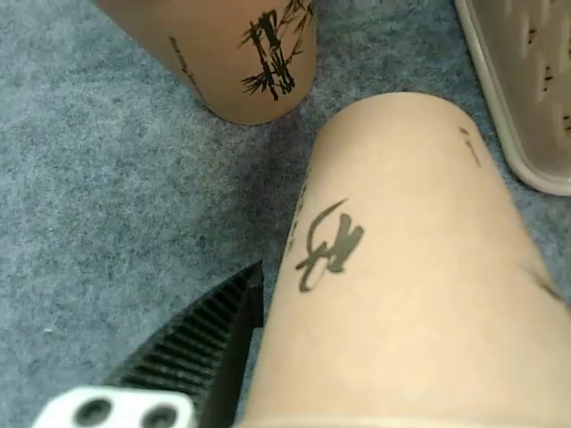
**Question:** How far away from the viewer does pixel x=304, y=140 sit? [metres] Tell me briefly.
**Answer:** Seen from the camera, pixel x=304, y=140 lies at a depth of 0.164 m.

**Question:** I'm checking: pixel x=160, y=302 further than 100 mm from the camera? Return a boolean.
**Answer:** True

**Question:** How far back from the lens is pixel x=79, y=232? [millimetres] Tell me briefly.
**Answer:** Pixel x=79, y=232 is at a depth of 173 mm.

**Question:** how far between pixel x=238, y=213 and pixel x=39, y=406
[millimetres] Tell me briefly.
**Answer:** The estimated distance from pixel x=39, y=406 to pixel x=238, y=213 is 106 mm.

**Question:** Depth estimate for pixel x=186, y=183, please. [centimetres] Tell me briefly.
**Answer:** The camera is separated from pixel x=186, y=183 by 17.0 cm.

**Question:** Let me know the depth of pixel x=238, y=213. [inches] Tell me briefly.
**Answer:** Looking through the camera, pixel x=238, y=213 is about 6.3 in away.

